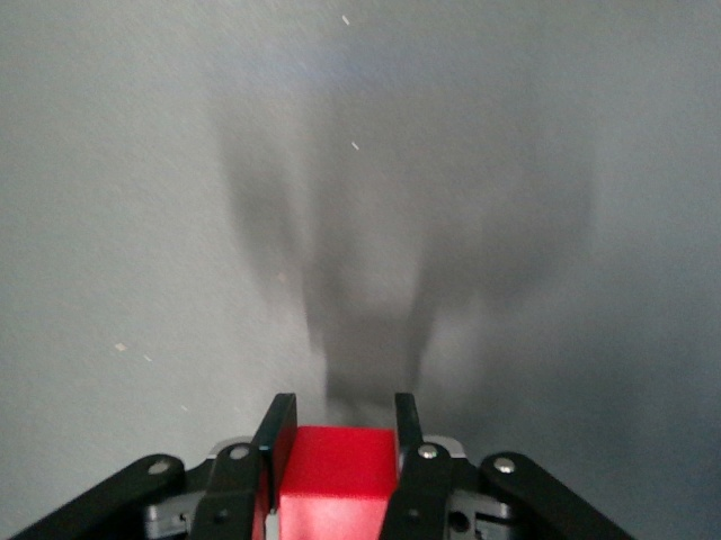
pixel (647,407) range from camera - 195 mm.
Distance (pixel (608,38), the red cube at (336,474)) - 177 mm.
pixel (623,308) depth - 183 mm.
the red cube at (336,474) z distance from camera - 134 mm.
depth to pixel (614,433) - 200 mm.
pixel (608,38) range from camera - 156 mm.
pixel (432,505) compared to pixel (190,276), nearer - Pixel (432,505).
